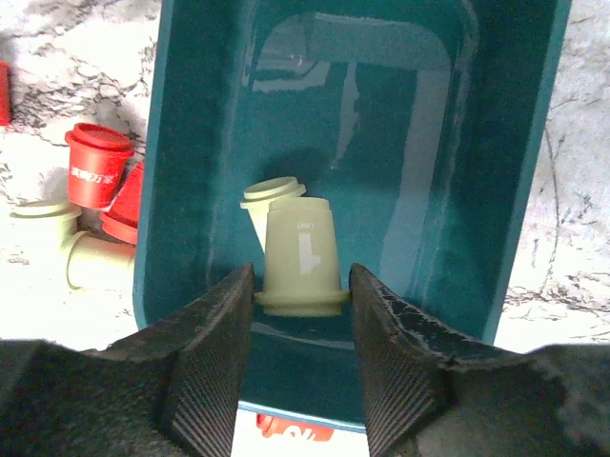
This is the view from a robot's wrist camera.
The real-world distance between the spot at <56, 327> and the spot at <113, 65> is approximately 17.7 centimeters.
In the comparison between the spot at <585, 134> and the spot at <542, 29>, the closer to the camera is the spot at <542, 29>.
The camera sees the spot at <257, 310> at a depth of 23.4 centimeters.
